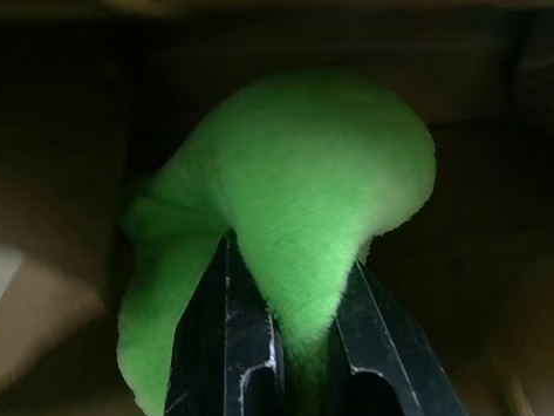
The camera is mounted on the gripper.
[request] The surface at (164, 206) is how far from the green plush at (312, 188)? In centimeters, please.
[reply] The estimated distance from the surface at (164, 206) to the green plush at (312, 188) is 4.1 cm.
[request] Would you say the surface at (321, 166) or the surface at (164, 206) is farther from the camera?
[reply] Looking at the surface at (321, 166) and the surface at (164, 206), the one further back is the surface at (164, 206).
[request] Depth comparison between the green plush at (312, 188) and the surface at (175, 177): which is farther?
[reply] Of the green plush at (312, 188) and the surface at (175, 177), the one farther from the camera is the surface at (175, 177).
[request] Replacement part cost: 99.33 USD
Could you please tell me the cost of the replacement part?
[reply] 99.33 USD
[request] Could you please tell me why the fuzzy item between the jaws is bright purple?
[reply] The fuzzy item is actually green, not purple.
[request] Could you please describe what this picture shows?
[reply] A soft, fuzzy green item is held between two dark gripper jaws, with a dim brownish background behind it.
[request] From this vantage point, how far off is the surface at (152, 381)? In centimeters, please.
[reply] The range from the camera to the surface at (152, 381) is 8.6 cm.
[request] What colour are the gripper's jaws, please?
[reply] Black
